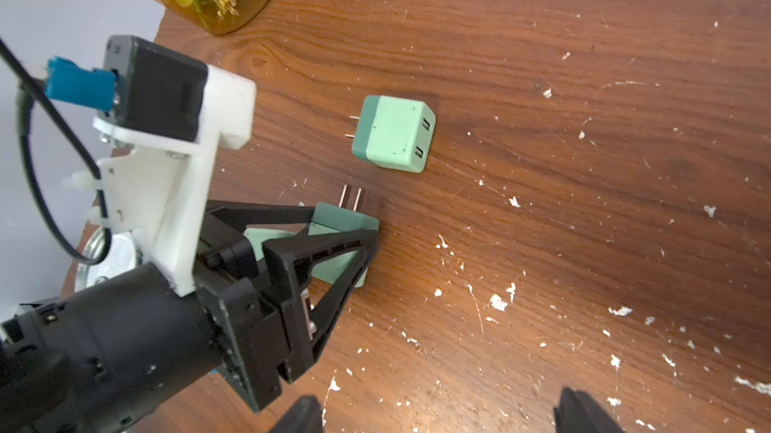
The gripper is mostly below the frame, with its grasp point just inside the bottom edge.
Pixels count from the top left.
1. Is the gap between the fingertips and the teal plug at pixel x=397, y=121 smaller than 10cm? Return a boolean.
false
